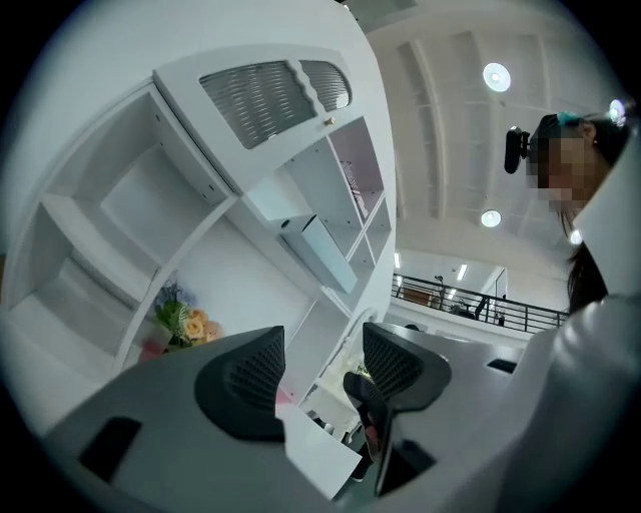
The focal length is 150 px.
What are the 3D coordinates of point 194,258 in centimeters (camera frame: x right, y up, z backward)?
(-40.0, -1.1, -39.6)

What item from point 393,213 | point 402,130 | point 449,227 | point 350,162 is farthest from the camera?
point 449,227

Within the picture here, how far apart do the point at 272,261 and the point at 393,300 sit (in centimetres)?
427.7

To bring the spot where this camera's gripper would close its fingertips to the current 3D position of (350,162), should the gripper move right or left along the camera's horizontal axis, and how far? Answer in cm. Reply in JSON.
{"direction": "right", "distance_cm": 10.7}

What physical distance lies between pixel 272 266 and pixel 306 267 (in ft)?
0.828

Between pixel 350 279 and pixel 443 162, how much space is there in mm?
5643

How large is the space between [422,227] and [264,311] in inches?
269.88

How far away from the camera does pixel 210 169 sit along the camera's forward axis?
0.215m

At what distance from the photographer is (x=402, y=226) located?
6.186m

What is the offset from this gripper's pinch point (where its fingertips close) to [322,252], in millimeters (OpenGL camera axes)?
(-7, 57, -232)

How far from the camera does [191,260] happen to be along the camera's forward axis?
1.276 ft

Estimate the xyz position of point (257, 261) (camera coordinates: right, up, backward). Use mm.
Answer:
(-250, -25, -569)

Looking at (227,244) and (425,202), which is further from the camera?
(425,202)

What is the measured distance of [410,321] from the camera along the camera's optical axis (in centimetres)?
355.1

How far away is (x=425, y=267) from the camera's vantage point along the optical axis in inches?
227.85

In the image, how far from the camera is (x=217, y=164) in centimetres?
21.3

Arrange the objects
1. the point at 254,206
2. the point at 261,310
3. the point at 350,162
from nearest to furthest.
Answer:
the point at 254,206
the point at 350,162
the point at 261,310

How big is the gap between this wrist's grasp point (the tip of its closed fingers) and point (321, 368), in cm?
70.8

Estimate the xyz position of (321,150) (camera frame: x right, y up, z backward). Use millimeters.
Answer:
(-2, 344, -443)

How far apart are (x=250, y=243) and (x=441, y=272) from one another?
7.310 meters

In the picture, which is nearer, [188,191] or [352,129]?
[188,191]

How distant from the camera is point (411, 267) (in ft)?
20.187

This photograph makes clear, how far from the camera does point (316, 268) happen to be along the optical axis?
400mm

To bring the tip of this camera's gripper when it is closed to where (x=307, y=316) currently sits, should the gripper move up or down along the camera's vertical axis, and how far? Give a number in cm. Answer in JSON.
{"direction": "down", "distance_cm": 29.7}

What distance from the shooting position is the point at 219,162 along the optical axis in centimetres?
21.1

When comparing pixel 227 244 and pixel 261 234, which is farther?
pixel 227 244

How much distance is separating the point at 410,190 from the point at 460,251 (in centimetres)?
320.6
